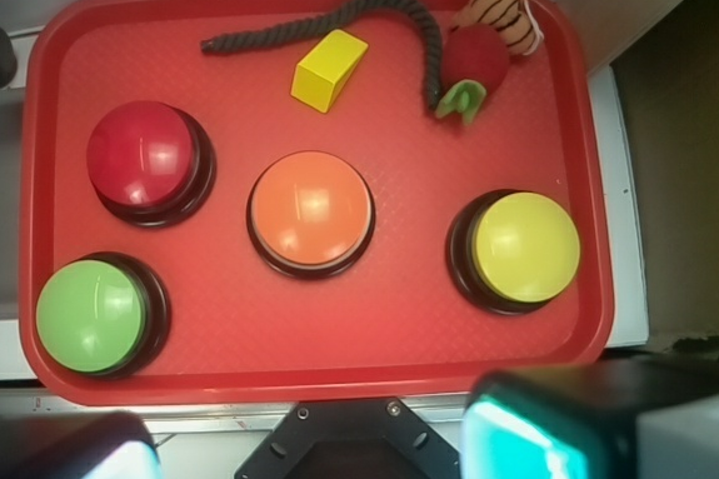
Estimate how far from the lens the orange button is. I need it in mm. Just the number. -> 257
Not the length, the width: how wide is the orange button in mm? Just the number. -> 79
